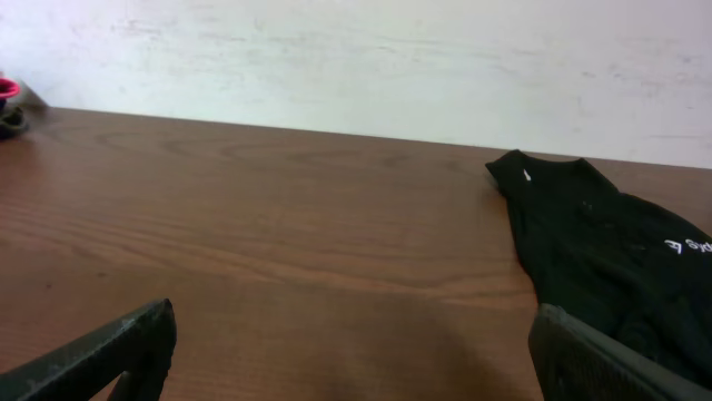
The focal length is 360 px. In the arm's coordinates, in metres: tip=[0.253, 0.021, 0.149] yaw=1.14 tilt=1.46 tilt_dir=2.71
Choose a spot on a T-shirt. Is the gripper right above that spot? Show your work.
T-shirt: pixel (614, 255)
Going straight down, the gripper lands: below the picture
Gap right in the picture ≈ 0.254 m
Gap up in the picture ≈ 0.206 m
Picture right, in the arm's axes = (cos(yaw), sin(yaw)) = (cos(1.14), sin(1.14)) = (0.418, 0.909)
Picture up, in the arm's axes = (-sin(yaw), cos(yaw)) = (-0.909, 0.418)
Move = gap right × picture right + gap up × picture up = 0.254 × (0.418, 0.909) + 0.206 × (-0.909, 0.418) = (-0.081, 0.317) m
Goal = tip + move = (0.253, 0.021) + (-0.081, 0.317) = (0.172, 0.338) m
Distance to move = √((-0.081)² + 0.317²) = 0.327 m
Lined up (within 0.02 m)? 0.327 ≥ 0.02, so no
